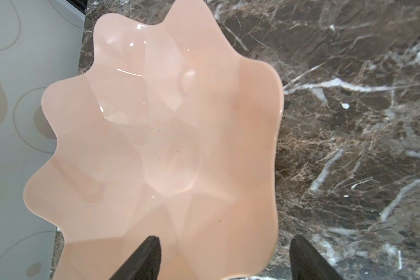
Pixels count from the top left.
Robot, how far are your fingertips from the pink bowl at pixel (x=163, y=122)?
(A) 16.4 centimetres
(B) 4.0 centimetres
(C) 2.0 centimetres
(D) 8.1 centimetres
A
